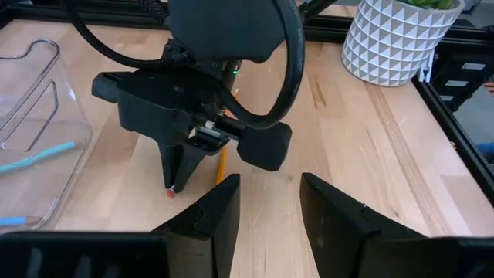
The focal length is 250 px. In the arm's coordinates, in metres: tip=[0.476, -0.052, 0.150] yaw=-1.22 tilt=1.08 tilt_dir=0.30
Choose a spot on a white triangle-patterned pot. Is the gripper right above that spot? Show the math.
White triangle-patterned pot: pixel (397, 38)
Where the gripper would land: (247, 275)
Gap right in the image ≈ 0.202 m
Gap up in the image ≈ 0.279 m
Image right, in the arm's axes = (cos(yaw), sin(yaw)) = (cos(-1.22), sin(-1.22)) = (0.344, -0.939)
Image up, in the arm's axes = (-sin(yaw), cos(yaw)) = (0.939, 0.344)
Move = gap right × image right + gap up × image up = 0.202 × (0.344, -0.939) + 0.279 × (0.939, 0.344) = (0.331, -0.094) m
Target = tip + move = (0.476, -0.052) + (0.331, -0.094) = (0.807, -0.146) m
Distance to move = √(0.331² + (-0.094)²) = 0.344 m
Lined up (within 0.02 m)? 0.344 ≥ 0.02, so no
